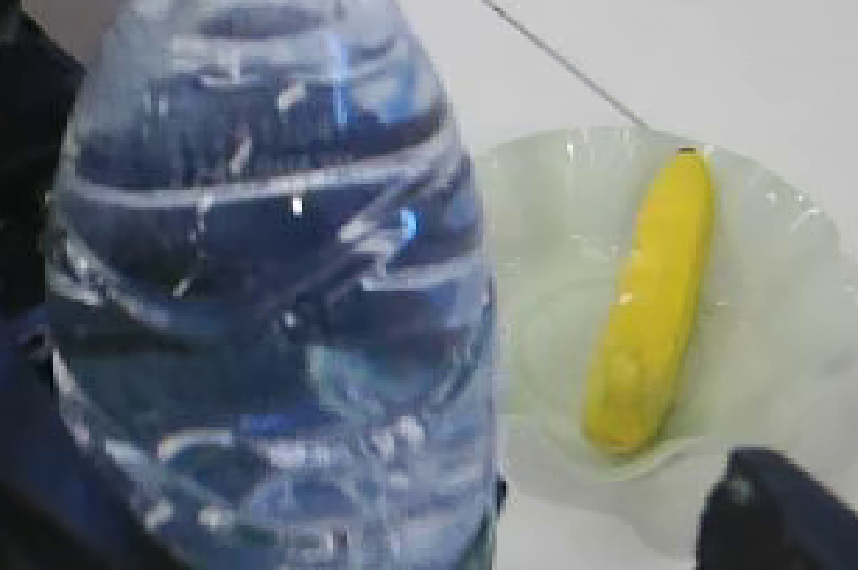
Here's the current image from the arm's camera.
If the yellow banana near (635, 367) were pushed a little toward the right edge of the frame, would it get farther from the centre?
yes
If I want to set a napkin beside the yellow banana near (635, 367) on the side facing the bottle near (269, 272), which side of the yellow banana near (635, 367) is that in the image, right or left?
left
To slide the bottle near (269, 272) to the nearest side edge of the photo, which way should it move, left or right?
left
